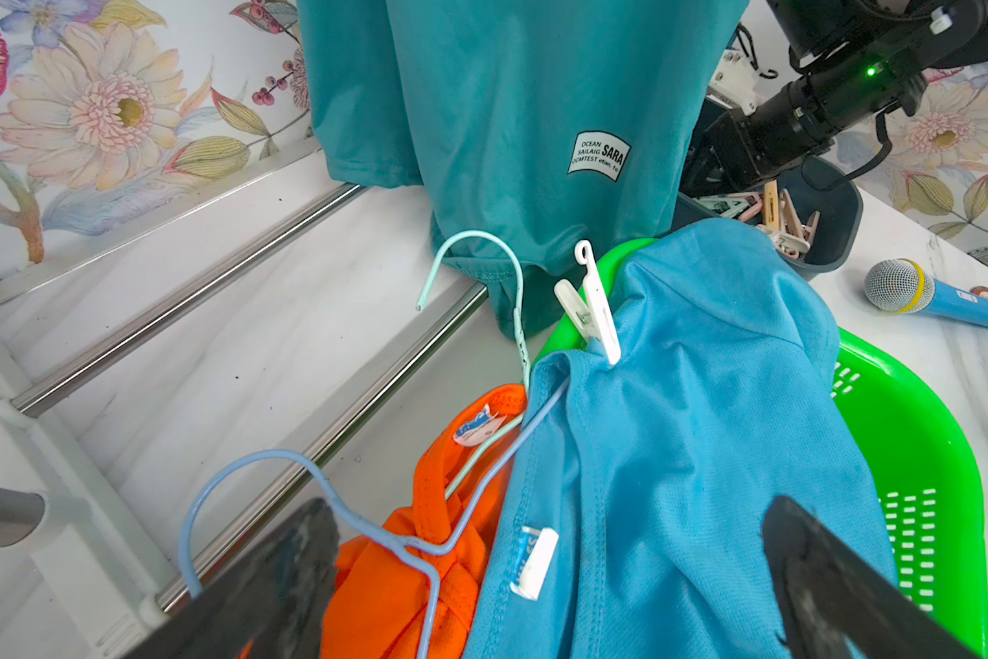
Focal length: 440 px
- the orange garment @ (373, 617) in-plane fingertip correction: 7.0 cm left, then 10.2 cm down
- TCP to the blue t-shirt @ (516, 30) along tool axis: 25.9 cm
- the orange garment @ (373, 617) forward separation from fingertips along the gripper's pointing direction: 3.5 cm
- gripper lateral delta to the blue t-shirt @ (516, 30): 2.3 cm left
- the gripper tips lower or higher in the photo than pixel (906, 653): higher
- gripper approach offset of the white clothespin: 17.6 cm
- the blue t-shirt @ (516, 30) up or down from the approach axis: up
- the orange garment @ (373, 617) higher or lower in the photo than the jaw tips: lower
